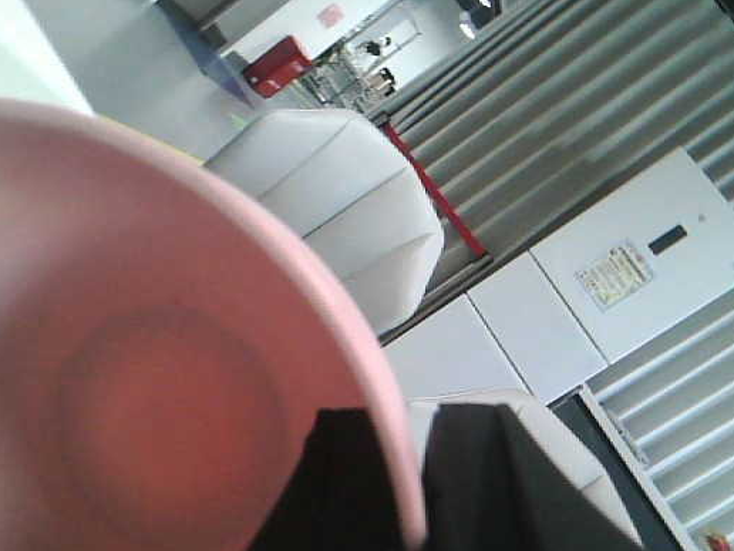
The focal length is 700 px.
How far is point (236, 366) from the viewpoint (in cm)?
14.8

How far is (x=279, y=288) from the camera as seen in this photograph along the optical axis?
131 mm

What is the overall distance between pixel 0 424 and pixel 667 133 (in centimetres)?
364.7

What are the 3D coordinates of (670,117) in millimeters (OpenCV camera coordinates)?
(1489, -774, 3382)

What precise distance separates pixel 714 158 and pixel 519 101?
0.987 m

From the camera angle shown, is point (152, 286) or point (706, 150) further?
point (706, 150)

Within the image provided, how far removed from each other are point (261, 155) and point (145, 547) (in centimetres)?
124.5

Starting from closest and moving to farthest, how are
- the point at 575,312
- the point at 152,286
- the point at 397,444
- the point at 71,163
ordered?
1. the point at 397,444
2. the point at 71,163
3. the point at 152,286
4. the point at 575,312

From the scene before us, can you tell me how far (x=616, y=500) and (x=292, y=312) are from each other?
990mm

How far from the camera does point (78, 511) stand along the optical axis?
0.500 feet

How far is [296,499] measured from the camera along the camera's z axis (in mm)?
88

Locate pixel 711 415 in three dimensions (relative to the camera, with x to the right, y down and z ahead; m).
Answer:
(1.584, 0.640, 3.180)

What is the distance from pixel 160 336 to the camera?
14.9cm

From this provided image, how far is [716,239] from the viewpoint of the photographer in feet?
8.651

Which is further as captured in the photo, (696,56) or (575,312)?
(696,56)

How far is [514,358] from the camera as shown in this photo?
2840 mm

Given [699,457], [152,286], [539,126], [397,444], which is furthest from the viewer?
[539,126]

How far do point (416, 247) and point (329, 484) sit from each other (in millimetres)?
1333

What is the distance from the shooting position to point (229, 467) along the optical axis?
5.89 inches

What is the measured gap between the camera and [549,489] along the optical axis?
0.084 meters

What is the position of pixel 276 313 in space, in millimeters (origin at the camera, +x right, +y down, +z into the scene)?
(-17, 7, 136)

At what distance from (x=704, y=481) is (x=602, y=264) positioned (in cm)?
122.7

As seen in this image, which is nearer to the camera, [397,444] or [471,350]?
[397,444]
